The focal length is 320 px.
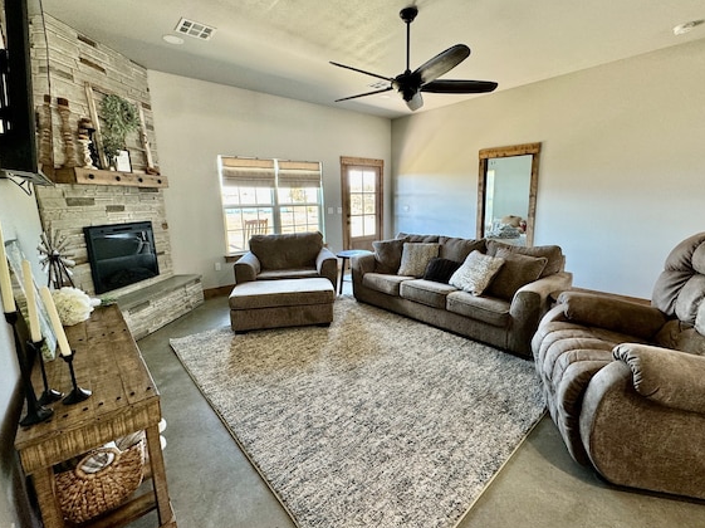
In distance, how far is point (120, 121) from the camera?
3.51m

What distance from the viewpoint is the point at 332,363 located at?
2.68 m

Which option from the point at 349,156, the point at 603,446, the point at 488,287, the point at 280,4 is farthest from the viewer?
the point at 349,156

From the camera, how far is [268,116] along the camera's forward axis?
495cm

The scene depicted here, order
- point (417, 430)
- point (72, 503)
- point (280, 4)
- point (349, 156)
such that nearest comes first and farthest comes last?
point (72, 503), point (417, 430), point (280, 4), point (349, 156)

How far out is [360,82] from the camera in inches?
172

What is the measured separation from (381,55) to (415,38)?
0.55 m

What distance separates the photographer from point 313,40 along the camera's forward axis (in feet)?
10.5

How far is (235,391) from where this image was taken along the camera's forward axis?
2.37 metres

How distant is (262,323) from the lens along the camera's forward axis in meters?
3.33

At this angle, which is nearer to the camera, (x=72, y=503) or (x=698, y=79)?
(x=72, y=503)

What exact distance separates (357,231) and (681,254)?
4987mm

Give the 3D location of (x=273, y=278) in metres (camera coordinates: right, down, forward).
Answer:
(-0.94, 0.17, 3.96)

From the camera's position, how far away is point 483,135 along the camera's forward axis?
512 cm

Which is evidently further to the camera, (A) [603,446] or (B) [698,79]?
(B) [698,79]

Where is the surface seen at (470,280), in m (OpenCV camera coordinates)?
(1.16, 0.16, 3.11)

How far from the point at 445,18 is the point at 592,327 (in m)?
2.77

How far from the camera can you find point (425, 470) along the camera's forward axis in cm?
162

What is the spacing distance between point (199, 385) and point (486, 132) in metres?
5.16

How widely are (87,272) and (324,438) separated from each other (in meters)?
2.96

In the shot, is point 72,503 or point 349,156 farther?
point 349,156

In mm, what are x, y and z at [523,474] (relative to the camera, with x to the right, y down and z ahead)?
(861, 1053, 1594)

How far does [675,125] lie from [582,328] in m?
3.14
